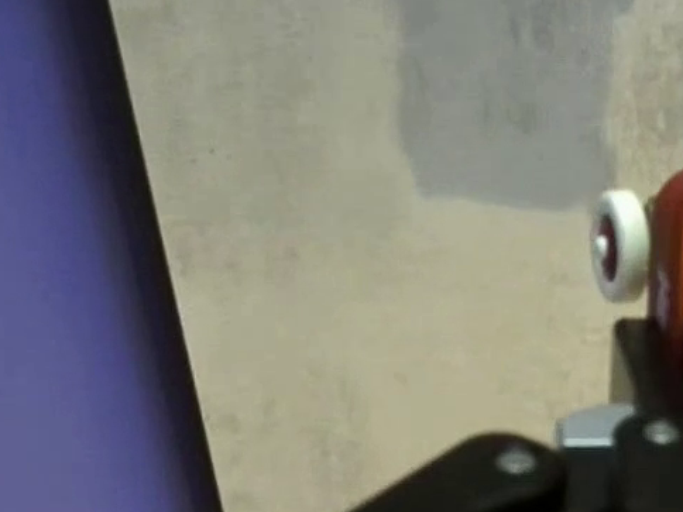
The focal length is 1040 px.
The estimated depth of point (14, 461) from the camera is 37.4 cm.
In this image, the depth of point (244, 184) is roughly 31.6 cm.
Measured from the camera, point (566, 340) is 31.2 cm away.
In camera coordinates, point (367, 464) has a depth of 34.2 cm.
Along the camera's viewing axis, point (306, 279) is 32.3 cm out.
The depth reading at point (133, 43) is 30.7 cm.
